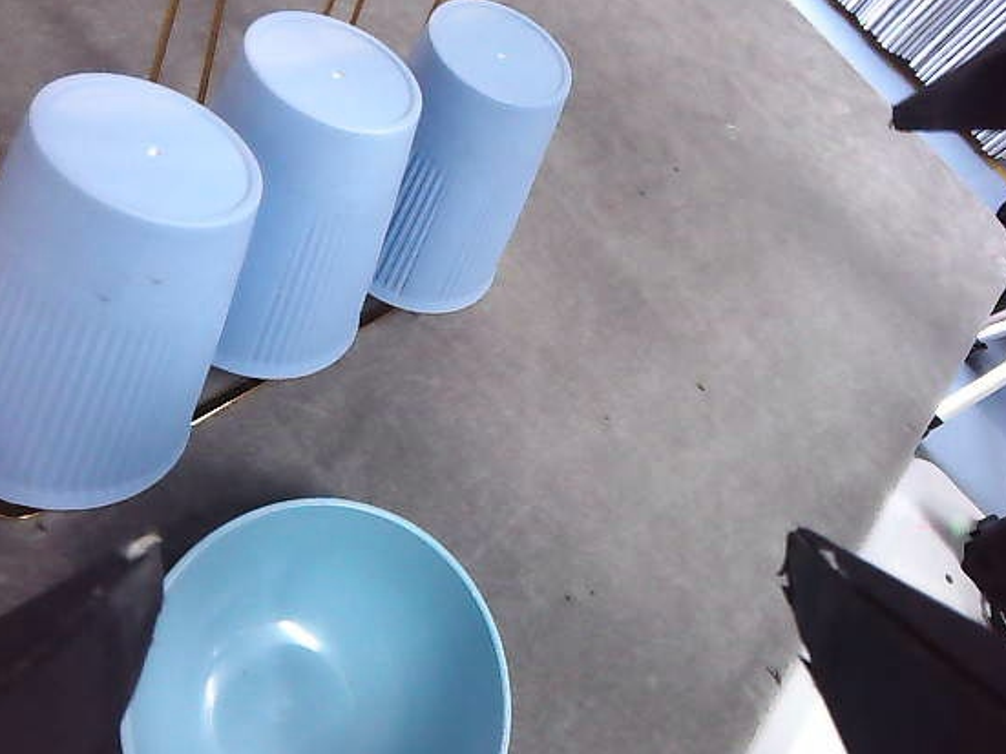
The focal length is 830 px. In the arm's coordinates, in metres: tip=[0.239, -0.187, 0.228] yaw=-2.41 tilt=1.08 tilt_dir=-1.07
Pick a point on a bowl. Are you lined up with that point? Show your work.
Bowl: pixel (325, 670)
Spot straight below the gripper: below the picture
Error right in the picture: about 0.022 m
Error up in the picture: about 0.044 m
Picture right, in the arm's axes = (cos(yaw), sin(yaw)) = (cos(-2.41), sin(-2.41)) = (-0.744, -0.668)
Picture up, in the arm's axes = (-sin(yaw), cos(yaw)) = (0.668, -0.744)
Move = error right * picture right + error up * picture up = 0.022 * (-0.744, -0.668) + 0.044 * (0.668, -0.744) = (0.013, -0.047) m
Goal = tip + move = (0.239, -0.187) + (0.013, -0.047) = (0.252, -0.234) m
Length of the move = sqrt(0.013^2 + (-0.047)^2) = 0.049 m
Lined up (within 0.02 m)? 0.049 >= 0.02, so no
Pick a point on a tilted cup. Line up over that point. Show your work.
Tilted cup: pixel (79, 287)
Spot straight below the gripper: below the picture
Error right in the picture: about -0.078 m
Error up in the picture: about 0.089 m
Picture right, in the arm's axes = (cos(yaw), sin(yaw)) = (cos(-2.41), sin(-2.41)) = (-0.744, -0.668)
Picture up, in the arm's axes = (-sin(yaw), cos(yaw)) = (0.668, -0.744)
Move = error right * picture right + error up * picture up = -0.078 * (-0.744, -0.668) + 0.089 * (0.668, -0.744) = (0.117, -0.014) m
Goal = tip + move = (0.239, -0.187) + (0.117, -0.014) = (0.356, -0.201) m
Length of the move = sqrt(0.117^2 + (-0.014)^2) = 0.118 m
Lined up before the move (within 0.02 m)? 0.118 >= 0.02, so no
